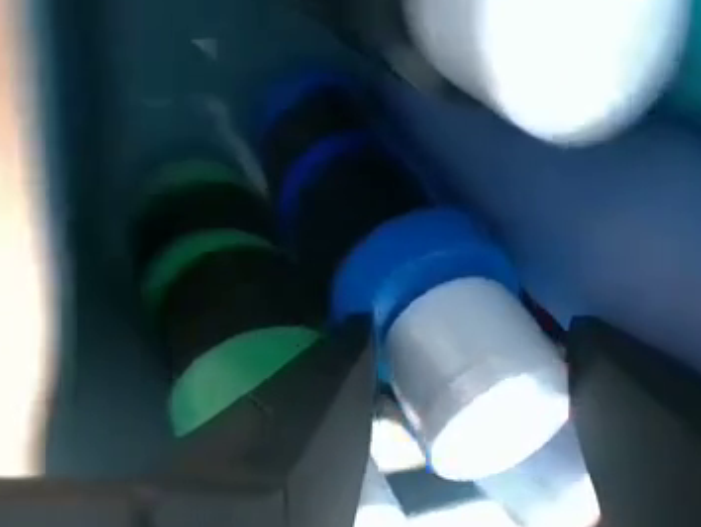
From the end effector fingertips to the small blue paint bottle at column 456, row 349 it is 16 mm.
